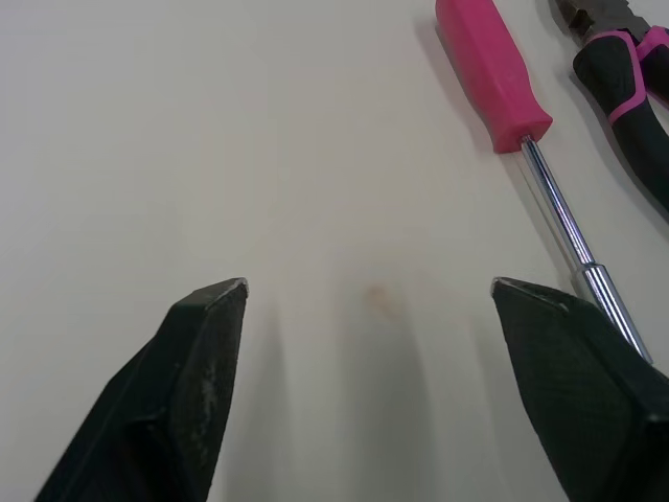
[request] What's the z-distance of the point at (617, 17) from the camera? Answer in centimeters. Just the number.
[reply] 17.6
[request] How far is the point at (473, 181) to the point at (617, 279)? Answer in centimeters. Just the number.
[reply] 6.0
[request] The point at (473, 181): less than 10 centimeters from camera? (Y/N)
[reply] N
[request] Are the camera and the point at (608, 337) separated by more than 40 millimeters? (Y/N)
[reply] Y
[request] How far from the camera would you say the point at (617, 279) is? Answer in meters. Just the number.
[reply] 0.140
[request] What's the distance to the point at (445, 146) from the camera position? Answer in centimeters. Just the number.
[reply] 16.3
